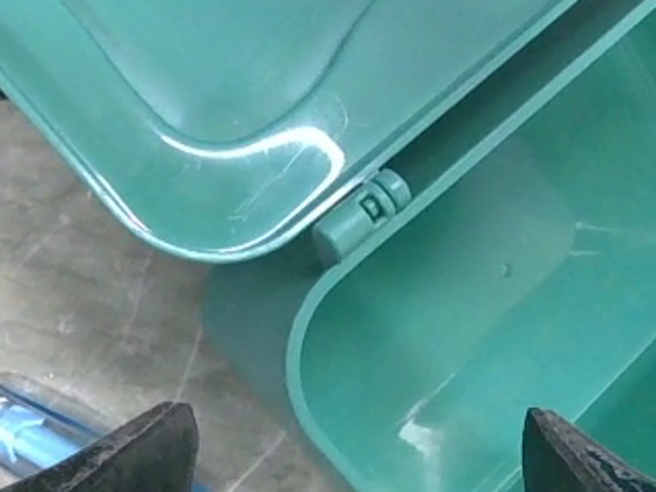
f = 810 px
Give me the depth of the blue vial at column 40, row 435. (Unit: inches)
approximately 9.7 inches
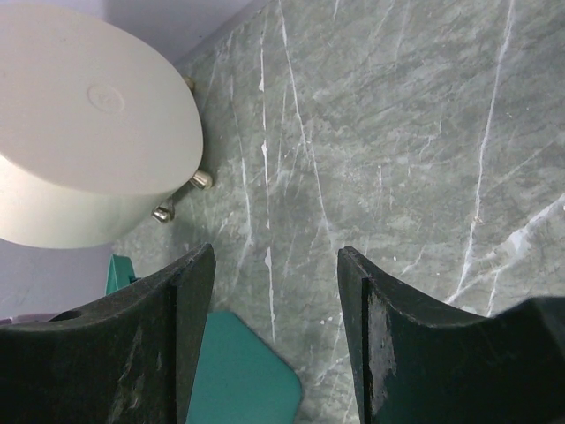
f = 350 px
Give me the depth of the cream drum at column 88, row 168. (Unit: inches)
approximately 12.9 inches
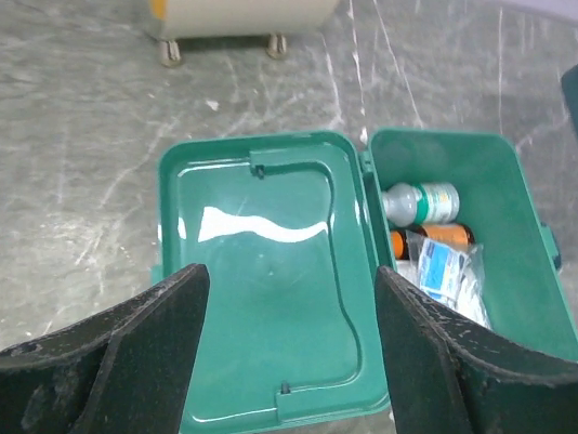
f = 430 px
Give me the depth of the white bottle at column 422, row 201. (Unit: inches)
approximately 17.0 inches
